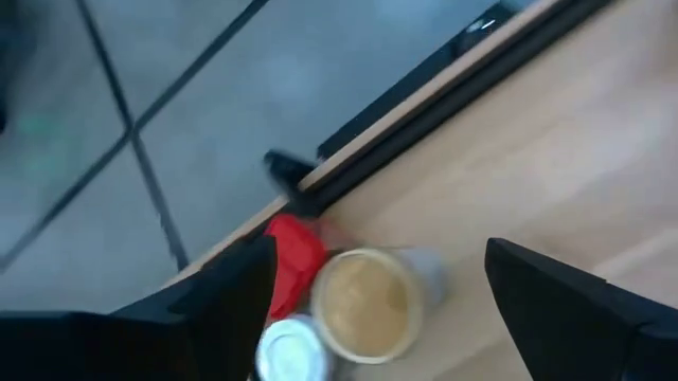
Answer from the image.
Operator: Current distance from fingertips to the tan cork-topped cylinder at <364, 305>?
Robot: 8.0 cm
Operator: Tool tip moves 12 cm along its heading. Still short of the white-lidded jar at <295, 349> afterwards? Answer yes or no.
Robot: No
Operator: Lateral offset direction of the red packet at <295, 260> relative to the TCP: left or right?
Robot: Left
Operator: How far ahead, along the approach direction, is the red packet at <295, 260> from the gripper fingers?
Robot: 10.2 cm
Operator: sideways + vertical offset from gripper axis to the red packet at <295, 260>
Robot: 4.2 cm to the left; 6.4 cm down
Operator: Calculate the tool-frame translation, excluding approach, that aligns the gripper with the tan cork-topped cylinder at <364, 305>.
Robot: 0.2 cm to the right; 6.0 cm down
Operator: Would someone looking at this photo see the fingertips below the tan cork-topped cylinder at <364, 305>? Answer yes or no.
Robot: No
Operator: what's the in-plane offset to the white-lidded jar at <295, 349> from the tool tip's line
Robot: 3.7 cm to the left; 9.2 cm down
